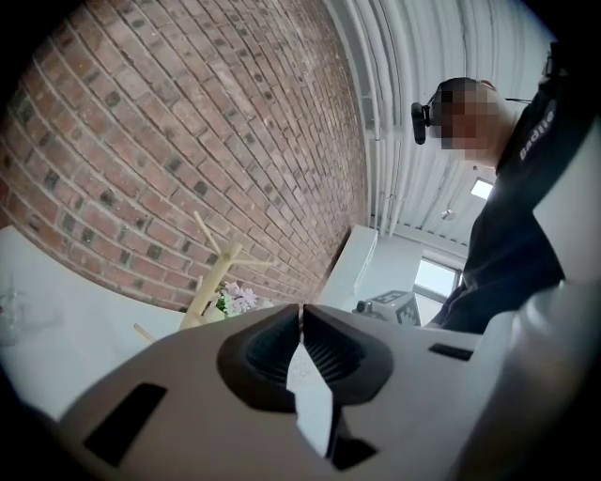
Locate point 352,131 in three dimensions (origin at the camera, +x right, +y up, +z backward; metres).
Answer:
(0.448, 0.916, -0.993)

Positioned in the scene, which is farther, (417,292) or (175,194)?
(417,292)

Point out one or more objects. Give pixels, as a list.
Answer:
- tree [211,273]

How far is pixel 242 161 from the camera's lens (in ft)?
1.443

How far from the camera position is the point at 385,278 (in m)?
2.268

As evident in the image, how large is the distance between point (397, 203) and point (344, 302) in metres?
1.505

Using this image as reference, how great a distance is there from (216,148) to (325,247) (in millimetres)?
1070

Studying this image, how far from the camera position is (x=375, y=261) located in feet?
8.032

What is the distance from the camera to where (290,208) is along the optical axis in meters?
0.720

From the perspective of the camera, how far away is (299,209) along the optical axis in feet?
2.554

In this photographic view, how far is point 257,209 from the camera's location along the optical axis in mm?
565

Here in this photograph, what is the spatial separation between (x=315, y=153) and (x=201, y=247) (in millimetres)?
734

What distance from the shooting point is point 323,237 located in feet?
3.750

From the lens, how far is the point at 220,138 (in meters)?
0.351

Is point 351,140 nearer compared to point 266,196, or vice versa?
point 266,196

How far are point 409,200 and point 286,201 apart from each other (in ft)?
7.631

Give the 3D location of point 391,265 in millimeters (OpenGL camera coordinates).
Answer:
(1685, -474, -2334)

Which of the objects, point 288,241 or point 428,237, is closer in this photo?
point 288,241
